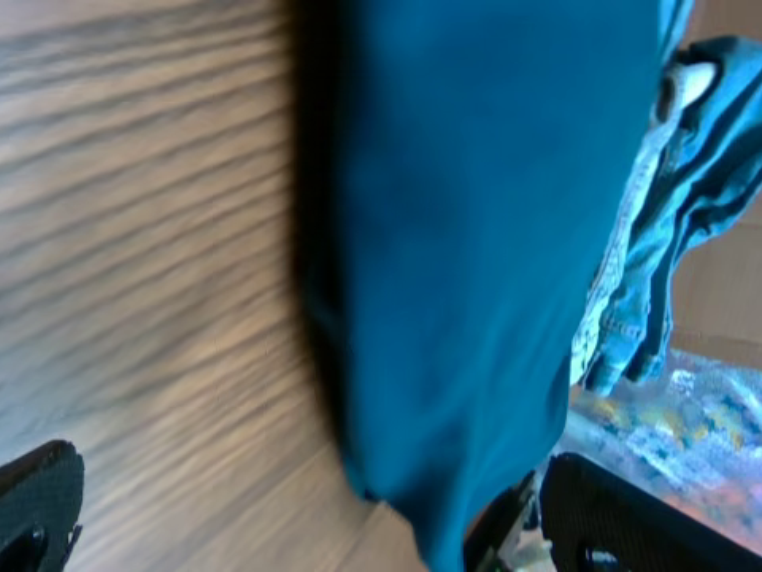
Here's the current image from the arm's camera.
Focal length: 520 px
### Left/right offset of the plain mid-blue garment @ 499,88 with respect to the end effector?
[a] 0.054 metres right [b] 0.054 metres left
a

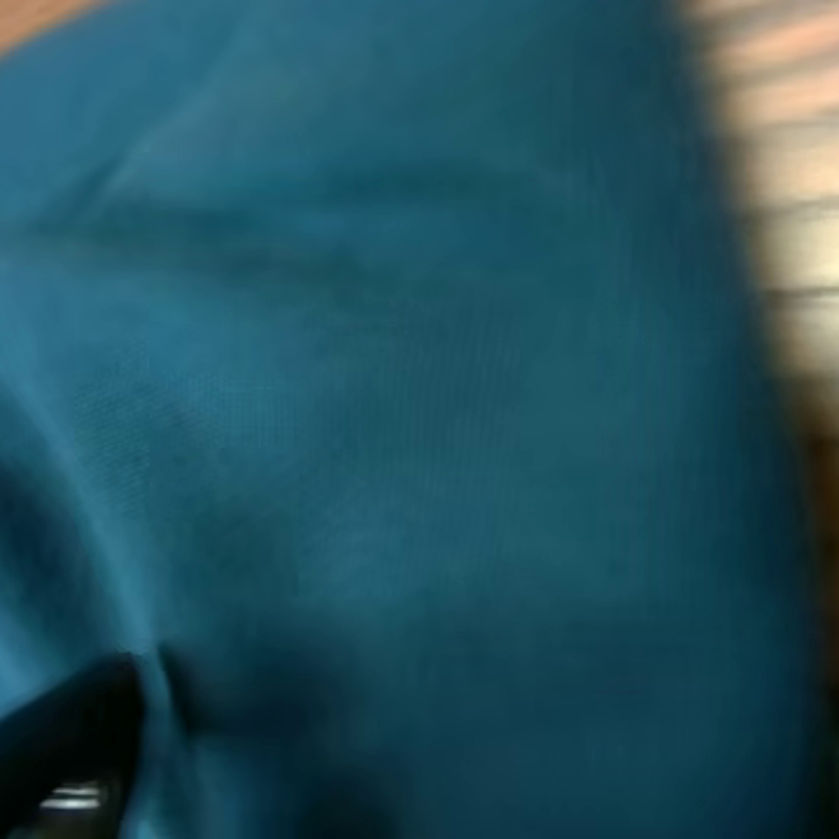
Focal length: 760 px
### Left/right offset of the blue fabric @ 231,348 with respect to the end effector?
[a] 0.036 metres left [b] 0.036 metres right
a

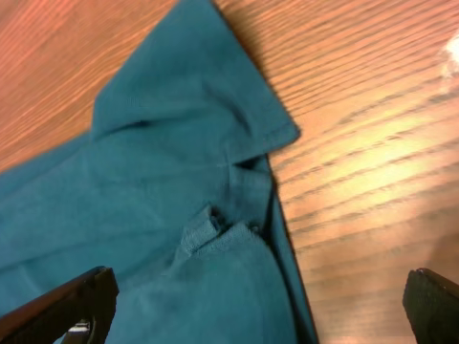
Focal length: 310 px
### Left/right offset of the garment @ 144,201 with respect to the end effector?
[a] 0.085 metres right [b] 0.085 metres left
b

